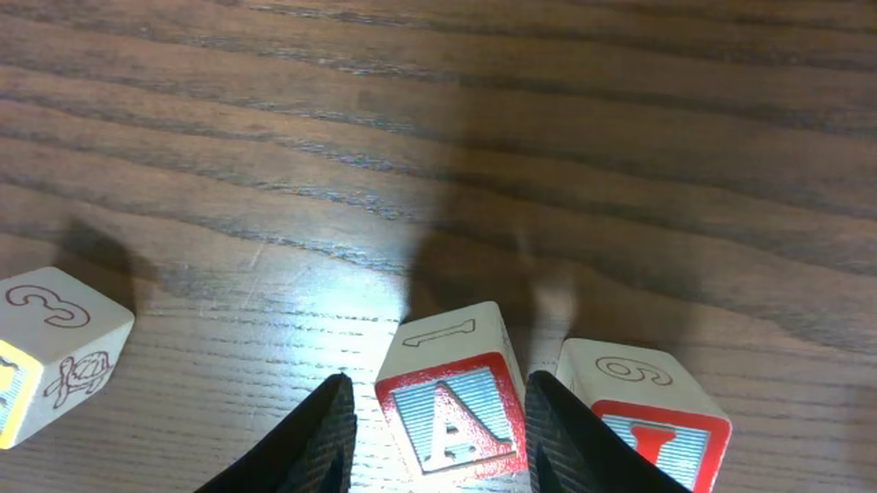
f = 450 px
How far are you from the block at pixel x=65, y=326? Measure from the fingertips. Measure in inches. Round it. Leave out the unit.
4
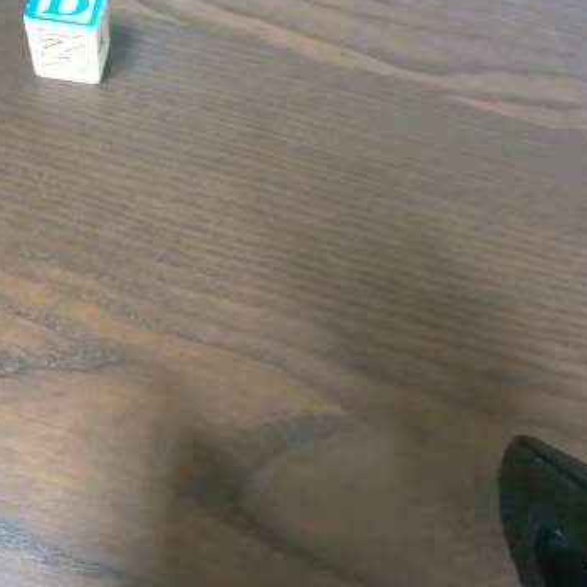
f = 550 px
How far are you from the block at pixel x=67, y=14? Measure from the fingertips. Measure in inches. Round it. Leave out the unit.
8
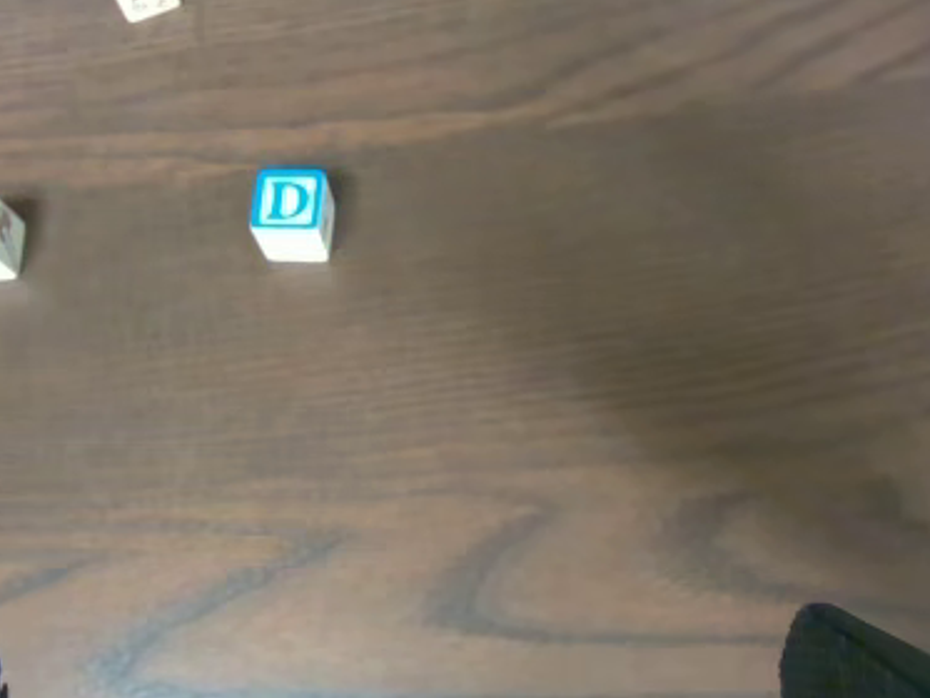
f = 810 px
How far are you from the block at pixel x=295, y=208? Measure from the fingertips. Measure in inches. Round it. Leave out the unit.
11
